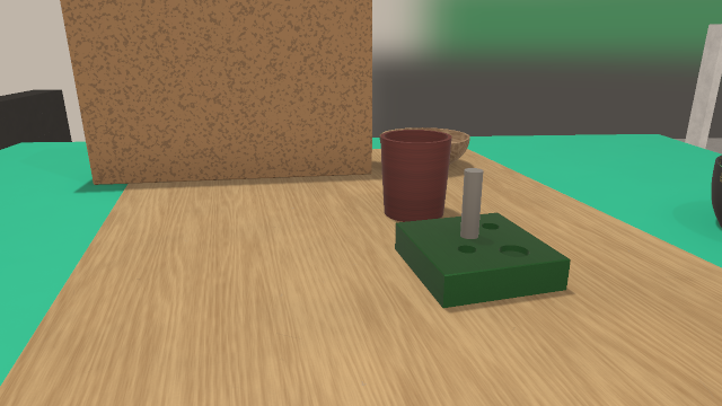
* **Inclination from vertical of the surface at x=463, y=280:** 1 degree
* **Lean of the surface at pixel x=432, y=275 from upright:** 0 degrees
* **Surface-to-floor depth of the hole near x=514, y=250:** 0.3 centimetres
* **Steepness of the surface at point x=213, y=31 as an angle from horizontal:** 90 degrees
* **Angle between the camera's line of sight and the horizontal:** 19 degrees
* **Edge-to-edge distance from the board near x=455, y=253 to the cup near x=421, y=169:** 3.4 centimetres
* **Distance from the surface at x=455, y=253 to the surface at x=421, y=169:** 8.4 centimetres
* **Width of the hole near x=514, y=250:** 1.4 centimetres
